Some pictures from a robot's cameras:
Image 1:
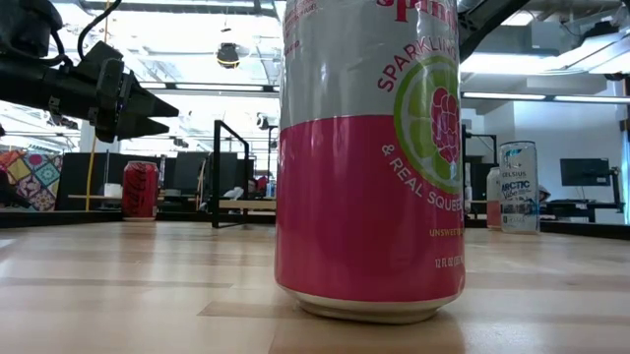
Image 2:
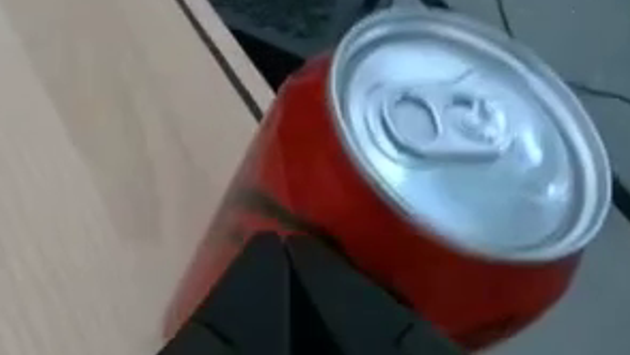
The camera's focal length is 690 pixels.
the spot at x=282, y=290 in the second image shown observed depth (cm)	8.5
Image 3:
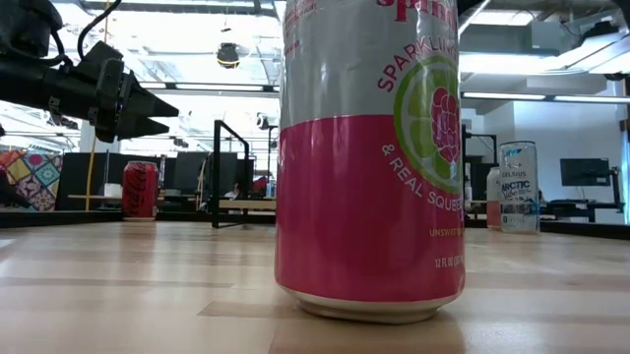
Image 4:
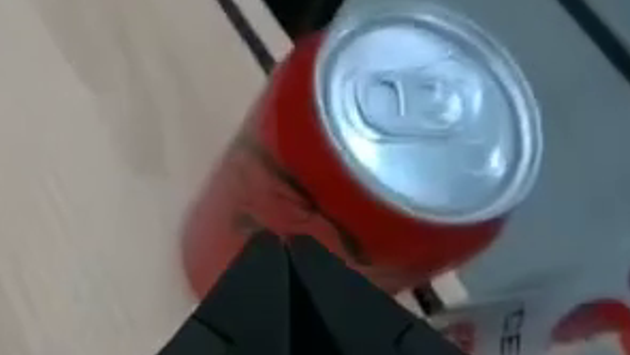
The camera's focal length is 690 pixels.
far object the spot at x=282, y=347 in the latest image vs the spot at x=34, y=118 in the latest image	spot at x=34, y=118 in the latest image
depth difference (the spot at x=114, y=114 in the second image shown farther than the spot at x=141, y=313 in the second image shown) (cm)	3.7
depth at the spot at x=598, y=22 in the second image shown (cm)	212.6
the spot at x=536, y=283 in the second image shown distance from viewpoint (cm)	11.1
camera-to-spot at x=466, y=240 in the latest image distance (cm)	14.8
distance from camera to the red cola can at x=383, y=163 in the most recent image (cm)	14.0
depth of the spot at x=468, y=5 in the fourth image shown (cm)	162.9
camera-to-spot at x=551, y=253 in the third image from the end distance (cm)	10.9
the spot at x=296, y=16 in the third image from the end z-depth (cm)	80.1
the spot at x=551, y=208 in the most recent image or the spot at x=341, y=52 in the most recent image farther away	spot at x=551, y=208 in the most recent image
